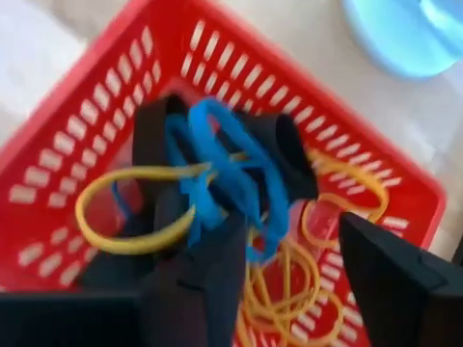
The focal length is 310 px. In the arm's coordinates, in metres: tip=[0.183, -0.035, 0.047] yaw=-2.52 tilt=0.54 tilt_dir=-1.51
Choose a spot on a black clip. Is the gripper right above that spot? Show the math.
Black clip: at (278, 153)
Spot straight below the gripper: (271, 221)
Offset right in the image ≈ 0.001 m
Offset up in the image ≈ 0.029 m
Image right, in the arm's axes = (cos(yaw), sin(yaw)) = (cos(-2.52), sin(-2.52)) = (-0.813, -0.582)
Image up, in the arm's axes = (-sin(yaw), cos(yaw)) = (0.582, -0.813)
Move = offset right × image right + offset up × image up = 0.001 × (-0.813, -0.582) + 0.029 × (0.582, -0.813) = (0.016, -0.024) m
New position = tip + move = (0.183, -0.035) + (0.016, -0.024) = (0.199, -0.059) m
Distance to move = √(0.016² + (-0.024)²) = 0.029 m
Lined up (within 0.02 m)? 0.029 ≥ 0.02, so no
